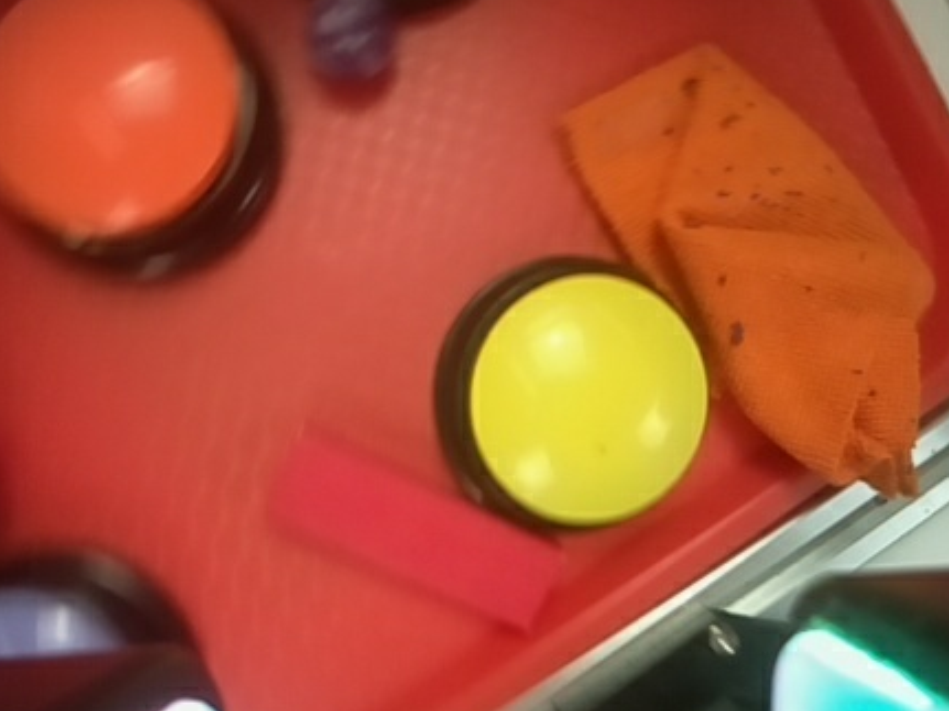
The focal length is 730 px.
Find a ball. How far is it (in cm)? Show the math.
Pixel: (353, 31)
Endpoints: (309, 34), (395, 34)
Size in pixels = 395 − 309 = 86 px
Physical size ≈ 2.5 cm
Depth = focal length × physical size ÷ size in pixels = 730 × 2.5 ÷ 86 = 21.2 cm
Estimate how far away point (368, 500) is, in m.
0.22
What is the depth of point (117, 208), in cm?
18.9
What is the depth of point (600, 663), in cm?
24.2
